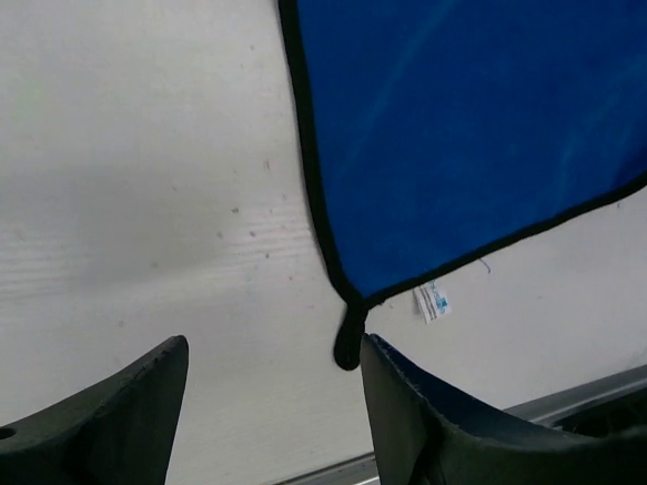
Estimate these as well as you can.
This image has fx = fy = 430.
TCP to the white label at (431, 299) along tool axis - 10.1 cm
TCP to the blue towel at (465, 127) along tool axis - 16.0 cm
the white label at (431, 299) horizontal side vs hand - right
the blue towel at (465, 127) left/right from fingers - 11.2 cm right
